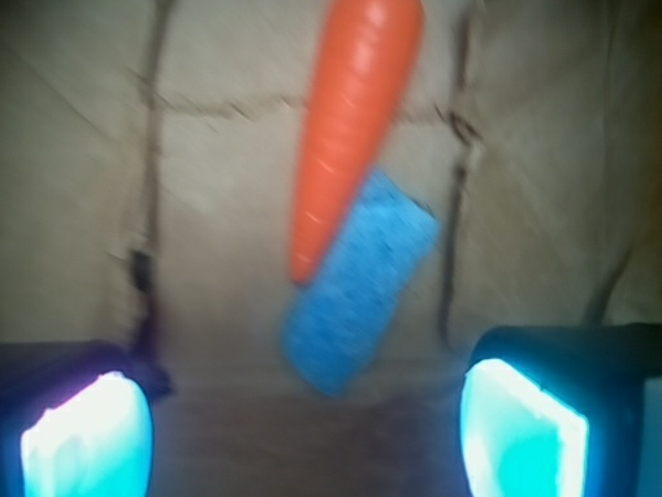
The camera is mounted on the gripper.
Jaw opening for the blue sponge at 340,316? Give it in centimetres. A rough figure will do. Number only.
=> 3
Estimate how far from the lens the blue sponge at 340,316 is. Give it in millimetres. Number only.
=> 131
